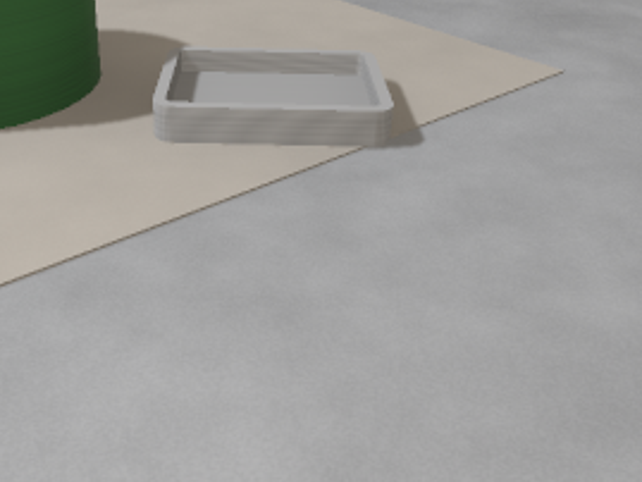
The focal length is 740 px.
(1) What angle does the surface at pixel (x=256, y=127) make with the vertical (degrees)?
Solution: 0
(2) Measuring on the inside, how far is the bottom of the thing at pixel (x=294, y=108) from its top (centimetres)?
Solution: 0.8
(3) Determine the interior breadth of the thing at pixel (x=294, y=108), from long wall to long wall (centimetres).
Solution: 4.8
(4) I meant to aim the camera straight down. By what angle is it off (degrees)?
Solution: 57
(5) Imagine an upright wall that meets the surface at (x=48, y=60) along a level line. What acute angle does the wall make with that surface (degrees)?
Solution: 0
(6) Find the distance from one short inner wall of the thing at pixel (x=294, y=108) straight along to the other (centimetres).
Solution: 6.7
